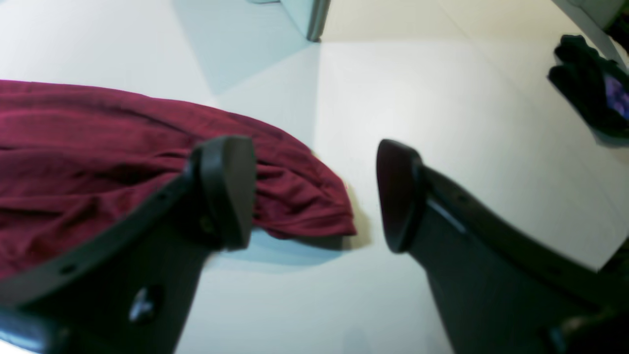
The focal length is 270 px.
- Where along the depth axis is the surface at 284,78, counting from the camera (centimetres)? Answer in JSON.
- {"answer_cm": 36.0}
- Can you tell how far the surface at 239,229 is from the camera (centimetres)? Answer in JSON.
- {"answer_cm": 8.7}
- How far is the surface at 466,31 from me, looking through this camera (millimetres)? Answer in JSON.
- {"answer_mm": 543}
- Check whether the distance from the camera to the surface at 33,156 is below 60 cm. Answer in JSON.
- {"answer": true}
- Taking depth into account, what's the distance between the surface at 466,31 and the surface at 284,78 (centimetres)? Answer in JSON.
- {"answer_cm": 42.5}
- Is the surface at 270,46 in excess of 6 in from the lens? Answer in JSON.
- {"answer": true}
